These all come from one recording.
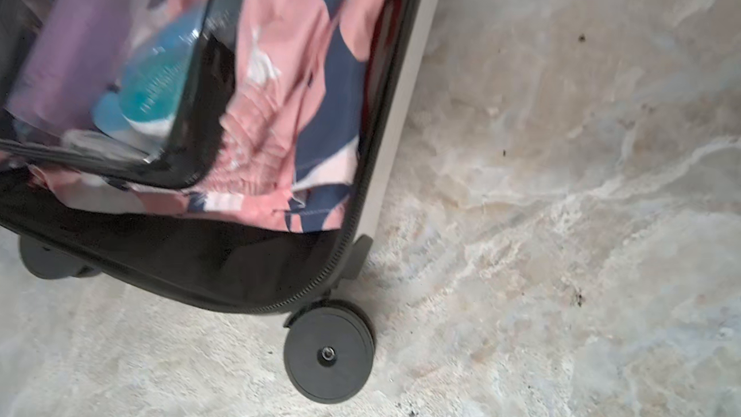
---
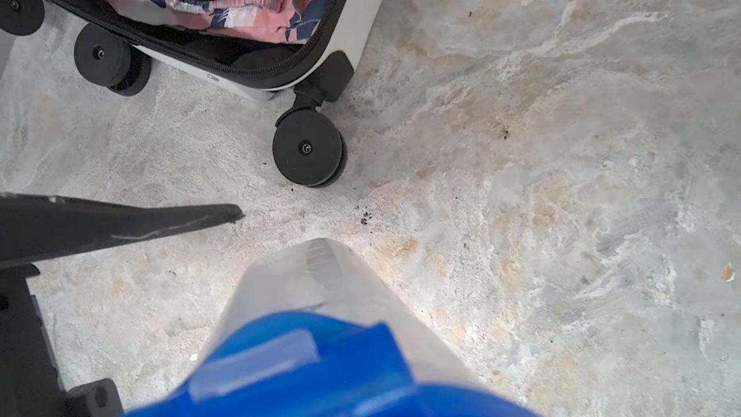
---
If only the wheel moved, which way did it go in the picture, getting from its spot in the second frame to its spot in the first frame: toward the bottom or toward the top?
toward the bottom

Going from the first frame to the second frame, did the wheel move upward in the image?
yes

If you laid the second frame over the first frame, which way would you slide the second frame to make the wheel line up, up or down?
down

